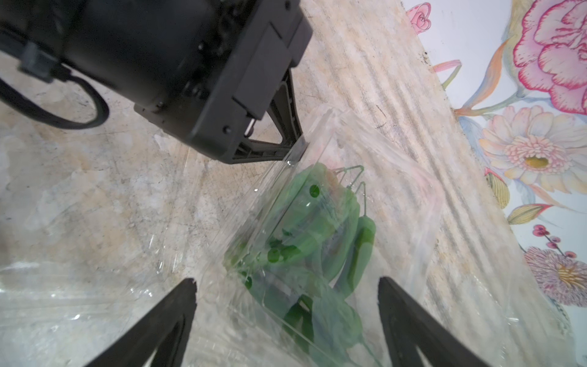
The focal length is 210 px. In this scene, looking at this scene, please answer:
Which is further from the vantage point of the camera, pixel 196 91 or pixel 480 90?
pixel 480 90

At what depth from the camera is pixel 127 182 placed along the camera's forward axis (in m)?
0.161

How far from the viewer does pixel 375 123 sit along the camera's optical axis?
289 millimetres

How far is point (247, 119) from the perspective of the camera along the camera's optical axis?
0.265 feet

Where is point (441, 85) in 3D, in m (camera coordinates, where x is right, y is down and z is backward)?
(0.281, -0.153, -0.370)

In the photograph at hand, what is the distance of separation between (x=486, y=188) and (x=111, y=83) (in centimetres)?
50.5

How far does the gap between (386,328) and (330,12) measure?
1.181ft

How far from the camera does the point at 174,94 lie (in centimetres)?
7.6

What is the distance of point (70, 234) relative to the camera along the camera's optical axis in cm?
14.1

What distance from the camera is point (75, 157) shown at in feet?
0.498

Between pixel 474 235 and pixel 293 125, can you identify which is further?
pixel 474 235

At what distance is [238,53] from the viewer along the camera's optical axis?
6.9 centimetres

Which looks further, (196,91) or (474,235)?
(474,235)

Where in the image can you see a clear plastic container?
(396, 196)

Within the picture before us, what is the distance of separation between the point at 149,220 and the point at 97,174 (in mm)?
50

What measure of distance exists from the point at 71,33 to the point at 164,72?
0.072ft

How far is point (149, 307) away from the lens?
149 mm

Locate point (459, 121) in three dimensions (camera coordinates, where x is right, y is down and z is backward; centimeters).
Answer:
(31.0, -9.0, -36.7)
